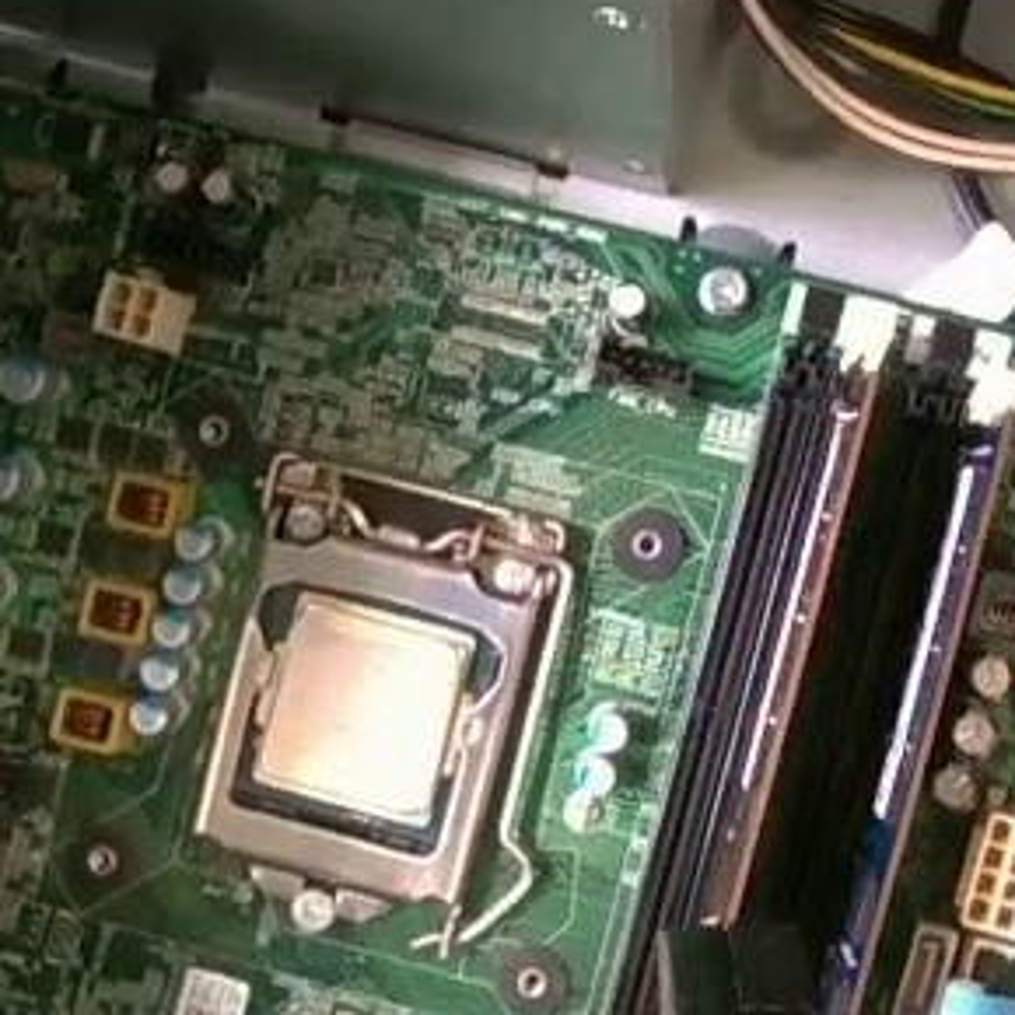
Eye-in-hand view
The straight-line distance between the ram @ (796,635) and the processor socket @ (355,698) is 75 mm.
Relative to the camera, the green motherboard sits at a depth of 231 mm.
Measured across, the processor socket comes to 50 mm.
